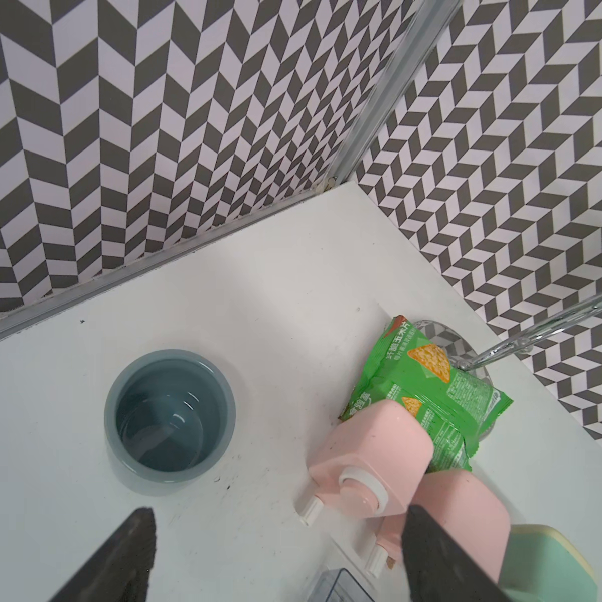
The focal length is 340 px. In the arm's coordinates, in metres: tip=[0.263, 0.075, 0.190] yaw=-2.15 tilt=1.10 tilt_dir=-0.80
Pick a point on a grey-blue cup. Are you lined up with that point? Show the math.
Grey-blue cup: at (170, 417)
Where the gripper would land, going straight down: (156, 544)
Offset right in the image ≈ -0.005 m (as if seen from straight overhead; perspective puts the point's pixel right of the landing spot)
Offset up in the image ≈ 0.079 m
Image right, in the arm's axes = (cos(yaw), sin(yaw)) = (cos(-2.15), sin(-2.15)) = (-0.547, -0.837)
Image up, in the arm's axes = (-sin(yaw), cos(yaw)) = (0.837, -0.547)
Move = offset right · image right + offset up · image up = -0.005 · (-0.547, -0.837) + 0.079 · (0.837, -0.547) = (0.069, -0.039) m
New position = tip + move = (0.263, 0.075) + (0.069, -0.039) = (0.332, 0.036) m
Distance to move = √(0.069² + (-0.039)²) = 0.079 m
Lined up (within 0.02 m)? 0.079 ≥ 0.02, so no
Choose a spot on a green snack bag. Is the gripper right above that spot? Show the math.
Green snack bag: at (424, 385)
Where the gripper would land, going straight down: (156, 544)
Offset right in the image ≈ 0.216 m
Offset up in the image ≈ 0.122 m
Image right, in the arm's axes = (cos(yaw), sin(yaw)) = (cos(-2.15), sin(-2.15)) = (-0.547, -0.837)
Image up, in the arm's axes = (-sin(yaw), cos(yaw)) = (0.837, -0.547)
Move = offset right · image right + offset up · image up = 0.216 · (-0.547, -0.837) + 0.122 · (0.837, -0.547) = (-0.016, -0.248) m
New position = tip + move = (0.263, 0.075) + (-0.016, -0.248) = (0.247, -0.173) m
Distance to move = √((-0.016)² + (-0.248)²) = 0.249 m
Lined up (within 0.02 m)? 0.249 ≥ 0.02, so no
